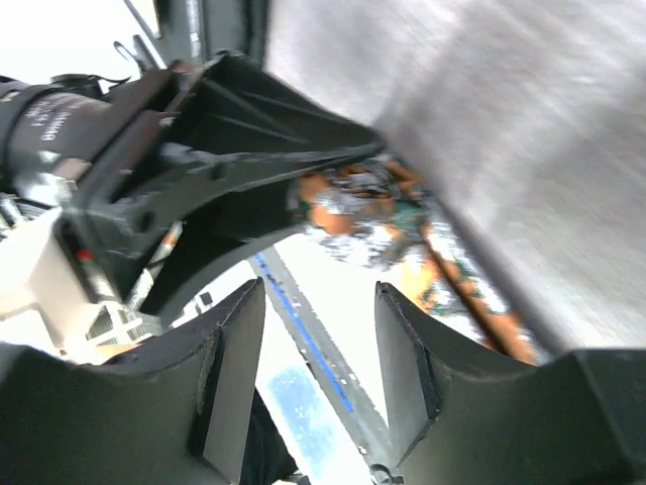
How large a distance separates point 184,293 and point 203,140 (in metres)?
0.066

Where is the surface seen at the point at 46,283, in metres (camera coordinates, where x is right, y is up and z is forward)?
(-0.091, -0.014, 0.128)

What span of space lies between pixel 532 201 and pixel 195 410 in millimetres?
122

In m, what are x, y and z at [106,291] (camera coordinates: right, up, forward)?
(-0.082, -0.019, 0.148)

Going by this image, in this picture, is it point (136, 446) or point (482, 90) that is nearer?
point (136, 446)

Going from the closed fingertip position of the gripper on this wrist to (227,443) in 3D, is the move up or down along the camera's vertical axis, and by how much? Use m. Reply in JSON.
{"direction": "down", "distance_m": 0.030}

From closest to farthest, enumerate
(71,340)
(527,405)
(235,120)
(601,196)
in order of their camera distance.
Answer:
(527,405)
(601,196)
(71,340)
(235,120)

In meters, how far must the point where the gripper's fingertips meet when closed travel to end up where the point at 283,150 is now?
0.060

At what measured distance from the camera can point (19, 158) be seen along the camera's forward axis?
14.5cm

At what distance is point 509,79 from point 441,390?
0.104 m

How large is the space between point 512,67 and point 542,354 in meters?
0.106

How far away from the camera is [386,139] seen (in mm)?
185

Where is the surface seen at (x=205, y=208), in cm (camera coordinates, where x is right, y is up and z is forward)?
(-5.8, 1.6, 19.3)

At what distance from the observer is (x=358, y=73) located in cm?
18.3

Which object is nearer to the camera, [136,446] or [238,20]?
[136,446]

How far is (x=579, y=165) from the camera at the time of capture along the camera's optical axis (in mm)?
116

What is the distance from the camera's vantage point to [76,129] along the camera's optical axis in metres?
0.143

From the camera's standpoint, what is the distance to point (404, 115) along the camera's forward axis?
0.169 meters

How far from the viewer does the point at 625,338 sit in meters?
0.125

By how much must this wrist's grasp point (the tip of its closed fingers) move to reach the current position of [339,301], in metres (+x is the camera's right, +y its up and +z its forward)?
(0.014, -0.027, 0.153)

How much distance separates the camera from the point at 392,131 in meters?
0.180

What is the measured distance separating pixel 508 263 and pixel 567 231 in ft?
0.095

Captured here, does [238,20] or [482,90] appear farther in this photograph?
[238,20]

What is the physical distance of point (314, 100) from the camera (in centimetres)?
22.3

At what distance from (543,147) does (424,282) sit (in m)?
0.080

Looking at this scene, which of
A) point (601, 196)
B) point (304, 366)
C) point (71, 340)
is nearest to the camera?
point (601, 196)

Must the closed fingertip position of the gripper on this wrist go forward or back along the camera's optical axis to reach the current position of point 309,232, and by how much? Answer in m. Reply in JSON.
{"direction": "forward", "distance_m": 0.035}
